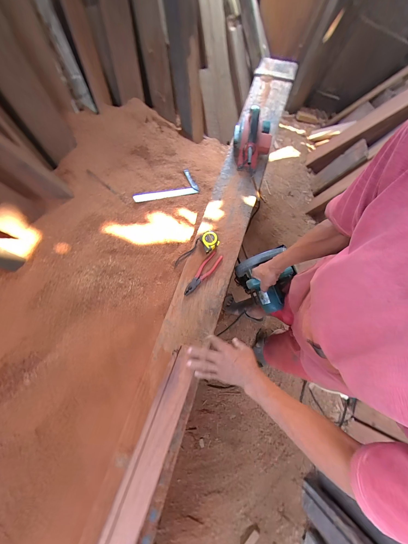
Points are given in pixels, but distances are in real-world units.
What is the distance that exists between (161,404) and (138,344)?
265 millimetres

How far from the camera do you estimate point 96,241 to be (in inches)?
30.22

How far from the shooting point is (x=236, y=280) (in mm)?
902

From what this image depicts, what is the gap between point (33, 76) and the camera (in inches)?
24.98

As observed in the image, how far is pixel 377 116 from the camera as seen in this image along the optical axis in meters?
1.190

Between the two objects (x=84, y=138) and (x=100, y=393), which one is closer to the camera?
(x=100, y=393)

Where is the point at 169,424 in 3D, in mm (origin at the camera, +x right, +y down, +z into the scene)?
(-84, 372, 514)

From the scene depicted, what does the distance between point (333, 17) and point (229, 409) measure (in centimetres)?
268.1

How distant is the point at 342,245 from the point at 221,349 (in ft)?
1.244

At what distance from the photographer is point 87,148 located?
792 millimetres

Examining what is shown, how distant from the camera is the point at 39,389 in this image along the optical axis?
642mm

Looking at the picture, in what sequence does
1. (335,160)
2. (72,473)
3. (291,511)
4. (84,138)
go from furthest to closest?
1. (335,160)
2. (291,511)
3. (84,138)
4. (72,473)

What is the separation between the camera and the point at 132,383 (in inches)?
28.84

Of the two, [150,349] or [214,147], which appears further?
[214,147]

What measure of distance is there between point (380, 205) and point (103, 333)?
78.0 centimetres

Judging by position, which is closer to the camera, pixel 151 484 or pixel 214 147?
pixel 151 484

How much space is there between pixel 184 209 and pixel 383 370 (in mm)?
793

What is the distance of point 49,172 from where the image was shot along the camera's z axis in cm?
73.5

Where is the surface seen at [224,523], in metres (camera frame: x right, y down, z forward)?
(0.101, 1.235, 1.032)

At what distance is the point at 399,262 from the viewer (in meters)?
0.215

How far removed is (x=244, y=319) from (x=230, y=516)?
0.957 m

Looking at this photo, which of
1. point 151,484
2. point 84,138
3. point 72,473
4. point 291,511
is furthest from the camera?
point 291,511

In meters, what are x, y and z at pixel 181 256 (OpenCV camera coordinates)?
(-0.086, -0.060, 0.803)
